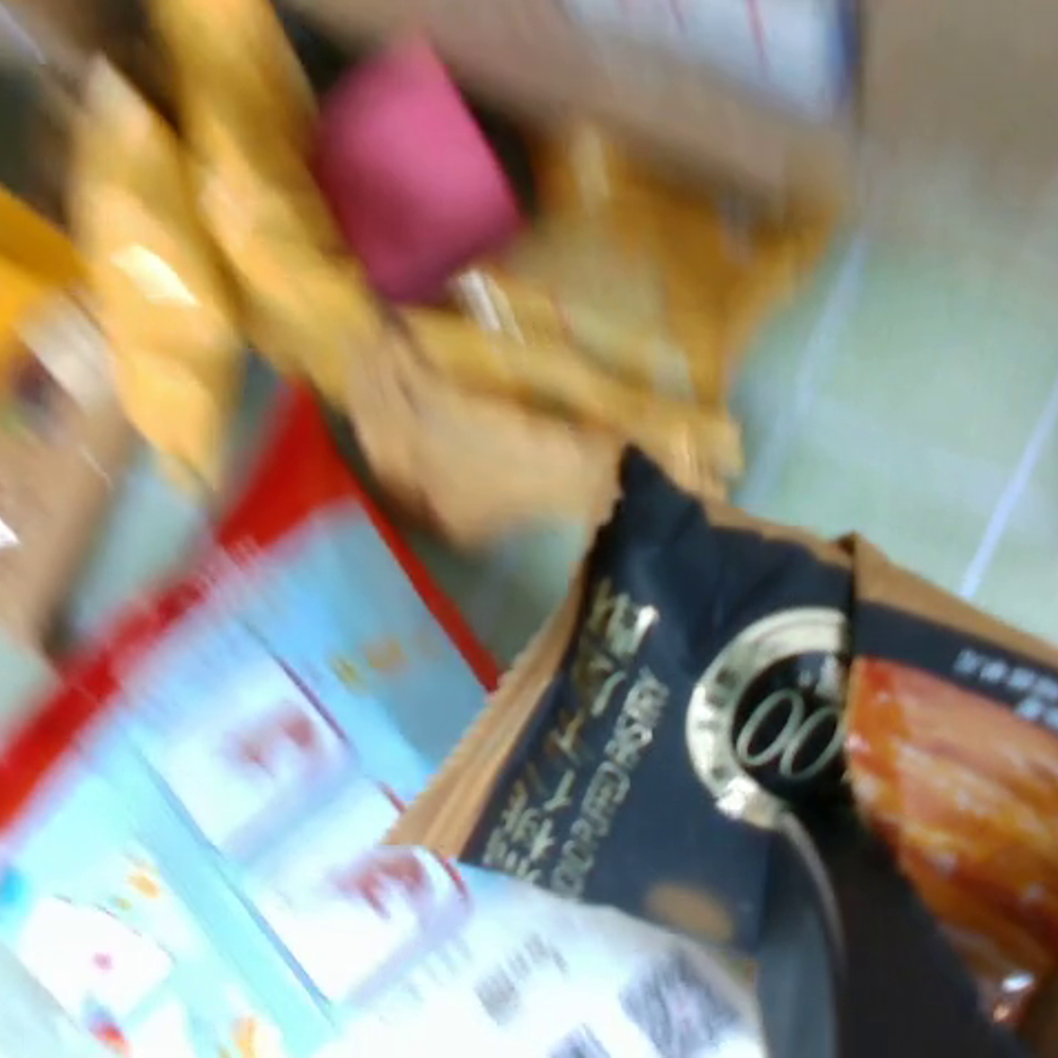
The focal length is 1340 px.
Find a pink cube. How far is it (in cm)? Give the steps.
Pixel: (413, 180)
Edges: (351, 73), (460, 266)
Span in pixels = sqrt((460 - 351)^2 + (266 - 73)^2) = 222 px
True span: about 5.2 cm
Distance = focal length * true span / span in pixels = 1340 * 5.2 / 222 = 31.4 cm
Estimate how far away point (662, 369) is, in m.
0.303
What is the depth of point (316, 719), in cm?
30.0
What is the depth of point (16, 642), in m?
0.364
